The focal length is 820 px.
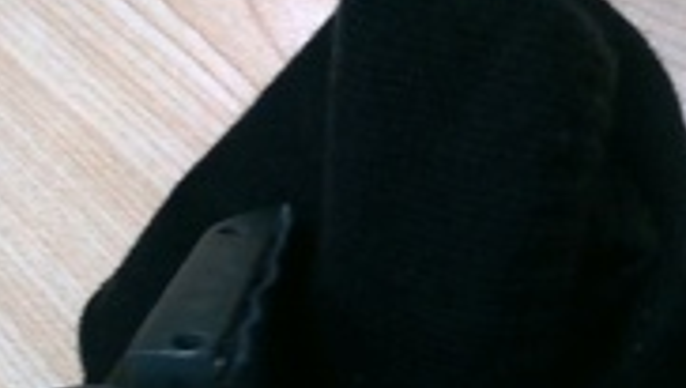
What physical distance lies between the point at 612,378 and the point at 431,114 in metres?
0.032

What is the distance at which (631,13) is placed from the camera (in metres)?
0.123

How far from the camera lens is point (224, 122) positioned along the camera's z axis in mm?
147

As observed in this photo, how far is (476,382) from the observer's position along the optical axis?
78 mm

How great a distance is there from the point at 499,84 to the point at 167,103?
0.299 ft

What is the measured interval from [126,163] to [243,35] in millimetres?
31

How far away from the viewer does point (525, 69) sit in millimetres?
74

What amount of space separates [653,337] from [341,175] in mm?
35

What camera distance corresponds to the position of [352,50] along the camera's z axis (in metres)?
0.078

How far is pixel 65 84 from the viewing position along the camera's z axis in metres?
0.164

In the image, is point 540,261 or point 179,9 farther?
point 179,9

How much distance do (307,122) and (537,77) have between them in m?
0.032

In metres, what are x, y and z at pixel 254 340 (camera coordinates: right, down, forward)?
(-0.008, 0.014, 0.076)

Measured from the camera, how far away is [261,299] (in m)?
0.081

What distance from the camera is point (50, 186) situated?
15.8 centimetres

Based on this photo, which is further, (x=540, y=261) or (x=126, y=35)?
(x=126, y=35)

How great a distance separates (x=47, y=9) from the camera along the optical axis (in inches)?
6.76

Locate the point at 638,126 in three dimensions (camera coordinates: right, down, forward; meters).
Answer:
(0.031, -0.007, 0.085)

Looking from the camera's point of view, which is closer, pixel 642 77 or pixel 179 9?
pixel 642 77

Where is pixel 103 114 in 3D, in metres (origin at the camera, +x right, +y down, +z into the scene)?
(-0.044, -0.015, 0.158)
